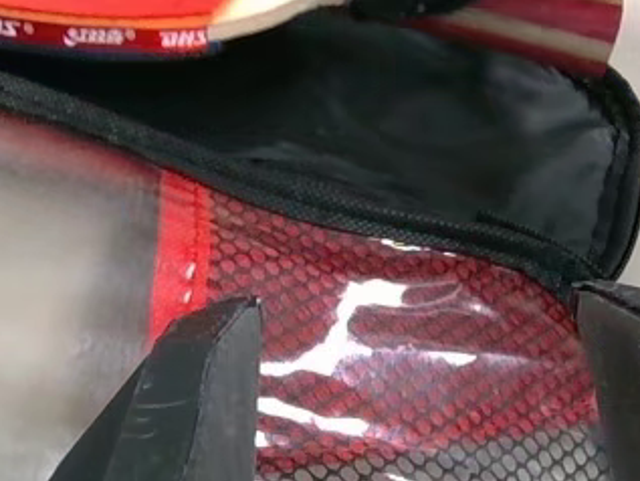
Prompt: Camera-to-point at (354,209) range?
Response: About 190 mm from the camera.

Prompt: In this picture, how far from the camera is the point at (620,316)?
Response: I'd say 90 mm.

Prompt: quick check: the point at (626,352) or the point at (483,136) closer to cam?
Response: The point at (626,352) is in front.

Prompt: depth from camera for the point at (164,350)
Response: Estimated at 80 mm.

Prompt: Let me know the depth of the point at (134,49).
Response: Around 209 mm.

Prompt: Work out how far the point at (307,213) is from the camera's viewpoint.
Response: It's 187 mm away.

Prompt: What's the distance between the point at (354,209) and the point at (134,49)?
Response: I get 74 mm.

